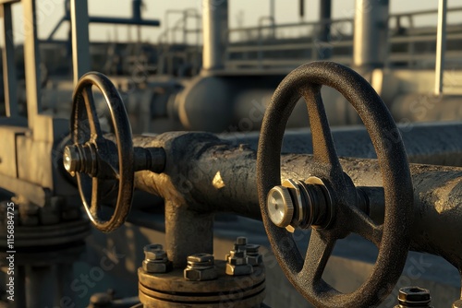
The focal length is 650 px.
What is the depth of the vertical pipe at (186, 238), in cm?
151.6
